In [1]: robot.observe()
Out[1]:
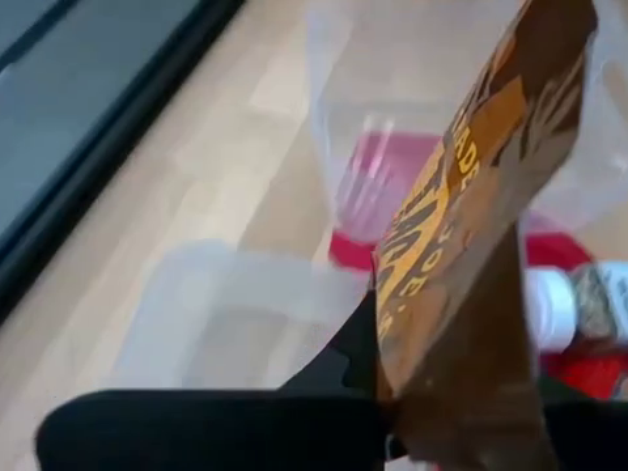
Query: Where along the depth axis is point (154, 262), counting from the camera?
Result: 267mm.
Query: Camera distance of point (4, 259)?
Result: 254mm.
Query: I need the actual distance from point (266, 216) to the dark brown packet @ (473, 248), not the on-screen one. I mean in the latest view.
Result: 227mm.
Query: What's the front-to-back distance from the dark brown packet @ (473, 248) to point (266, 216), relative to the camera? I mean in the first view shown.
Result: 220mm.
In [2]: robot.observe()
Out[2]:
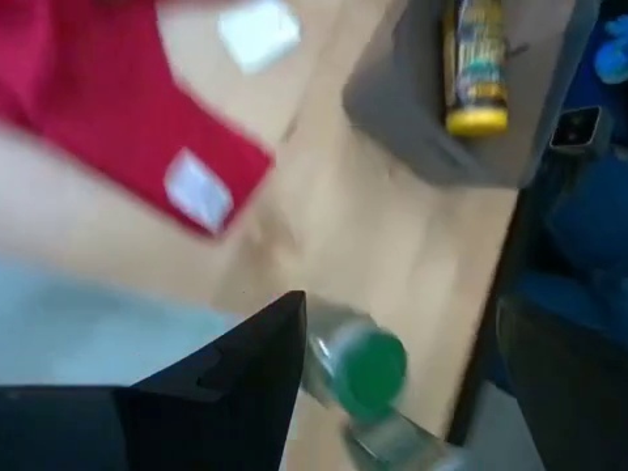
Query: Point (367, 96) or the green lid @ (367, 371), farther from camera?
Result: Point (367, 96).
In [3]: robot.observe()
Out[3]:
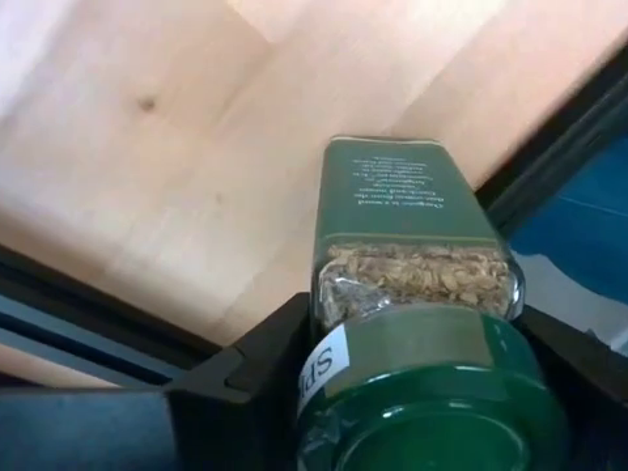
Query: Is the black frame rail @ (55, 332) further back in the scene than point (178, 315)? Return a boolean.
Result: False
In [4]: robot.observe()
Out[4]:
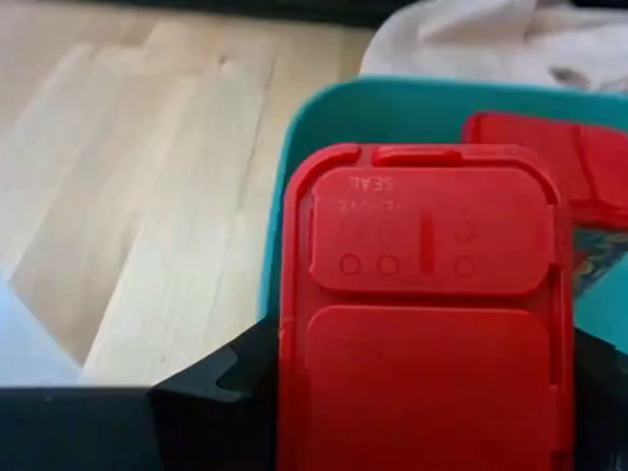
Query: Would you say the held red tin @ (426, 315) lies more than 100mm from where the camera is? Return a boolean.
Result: False
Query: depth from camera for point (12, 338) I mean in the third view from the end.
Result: 245mm.
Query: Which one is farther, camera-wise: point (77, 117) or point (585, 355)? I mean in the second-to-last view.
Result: Point (77, 117).
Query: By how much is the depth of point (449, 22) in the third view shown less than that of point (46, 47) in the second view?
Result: 74mm.
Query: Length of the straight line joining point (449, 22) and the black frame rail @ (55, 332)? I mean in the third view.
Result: 171mm.
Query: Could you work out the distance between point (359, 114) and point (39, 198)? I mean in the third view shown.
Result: 112mm.
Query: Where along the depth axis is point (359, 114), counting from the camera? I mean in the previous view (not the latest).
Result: 149mm.
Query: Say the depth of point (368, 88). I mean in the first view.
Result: 333mm.
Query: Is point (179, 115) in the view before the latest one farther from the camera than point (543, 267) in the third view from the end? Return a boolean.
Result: False
